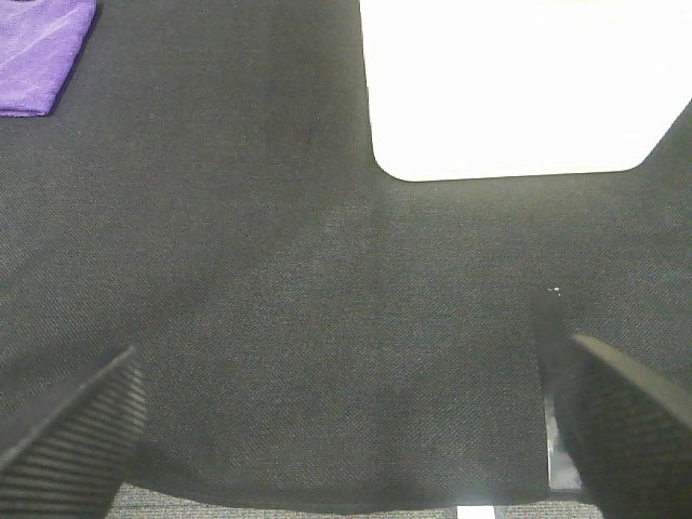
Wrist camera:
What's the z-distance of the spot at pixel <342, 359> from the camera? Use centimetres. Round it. 35
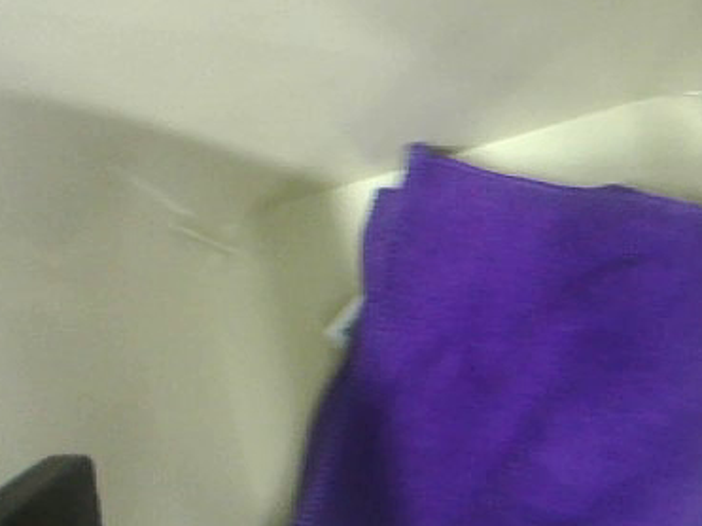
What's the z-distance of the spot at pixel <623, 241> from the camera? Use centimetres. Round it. 34
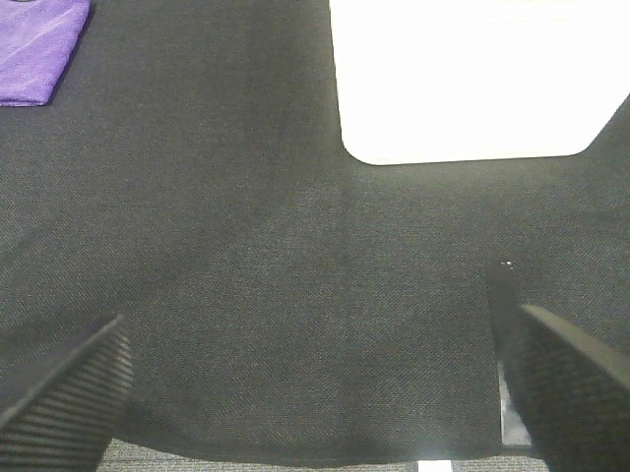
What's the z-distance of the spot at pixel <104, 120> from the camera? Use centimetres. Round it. 46
